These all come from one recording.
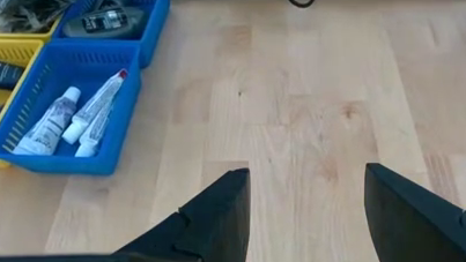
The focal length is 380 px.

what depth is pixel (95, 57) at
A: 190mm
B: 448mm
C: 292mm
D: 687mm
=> B: 448mm
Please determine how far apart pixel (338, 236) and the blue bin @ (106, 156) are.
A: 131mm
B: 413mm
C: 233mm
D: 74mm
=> C: 233mm
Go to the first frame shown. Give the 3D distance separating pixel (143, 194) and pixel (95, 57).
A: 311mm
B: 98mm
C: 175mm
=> C: 175mm
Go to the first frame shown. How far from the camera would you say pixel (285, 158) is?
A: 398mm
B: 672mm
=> A: 398mm
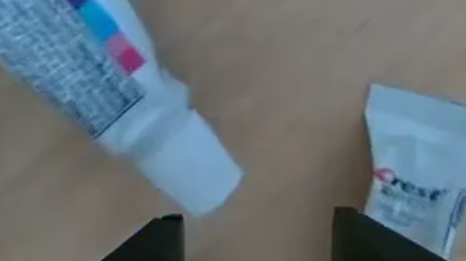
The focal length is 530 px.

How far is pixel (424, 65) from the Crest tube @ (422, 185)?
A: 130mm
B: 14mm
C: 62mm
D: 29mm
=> D: 29mm
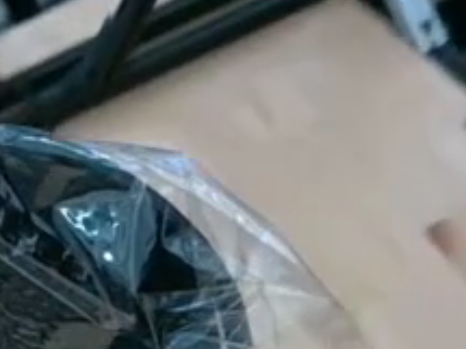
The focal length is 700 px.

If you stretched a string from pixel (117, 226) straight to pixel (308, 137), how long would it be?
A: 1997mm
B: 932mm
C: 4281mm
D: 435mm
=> D: 435mm
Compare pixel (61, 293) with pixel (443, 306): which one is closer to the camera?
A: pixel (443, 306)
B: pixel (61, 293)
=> B: pixel (61, 293)
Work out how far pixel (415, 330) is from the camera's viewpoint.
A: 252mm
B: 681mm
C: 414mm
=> C: 414mm
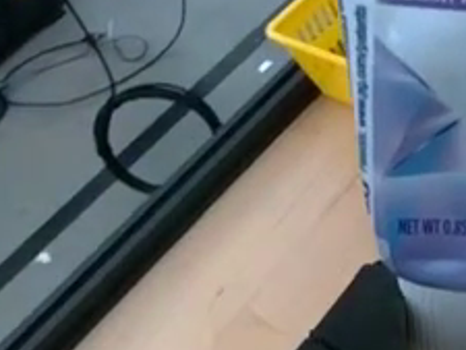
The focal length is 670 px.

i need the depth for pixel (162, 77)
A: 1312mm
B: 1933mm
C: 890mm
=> B: 1933mm
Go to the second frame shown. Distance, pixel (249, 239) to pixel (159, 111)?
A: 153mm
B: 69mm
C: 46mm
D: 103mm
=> C: 46mm
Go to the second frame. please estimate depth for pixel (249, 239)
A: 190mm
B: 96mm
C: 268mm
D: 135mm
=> D: 135mm
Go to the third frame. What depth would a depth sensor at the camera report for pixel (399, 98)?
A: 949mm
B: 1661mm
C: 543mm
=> C: 543mm
